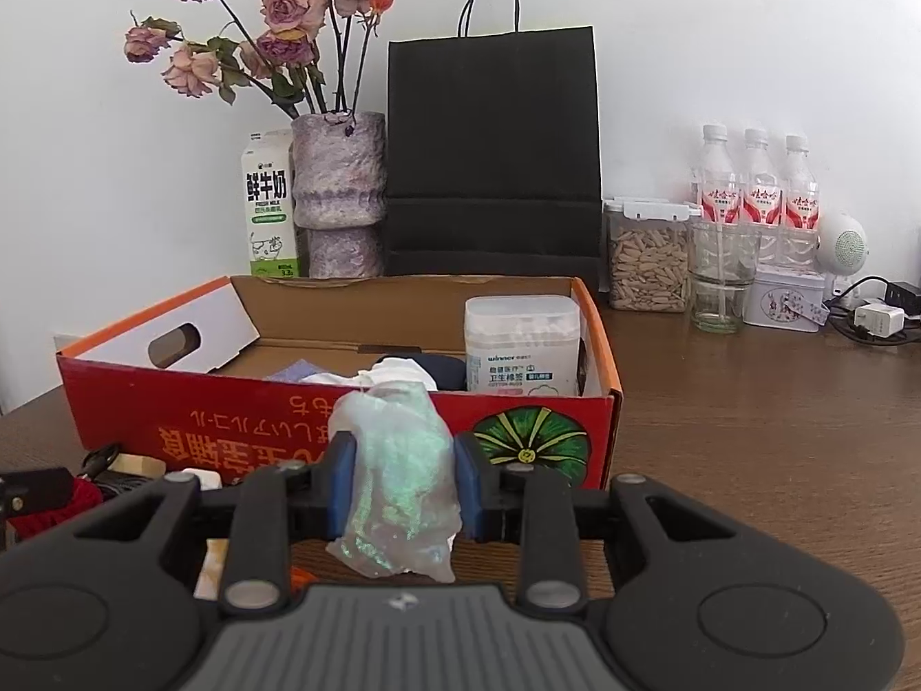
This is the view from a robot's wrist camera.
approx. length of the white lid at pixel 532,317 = 64 mm
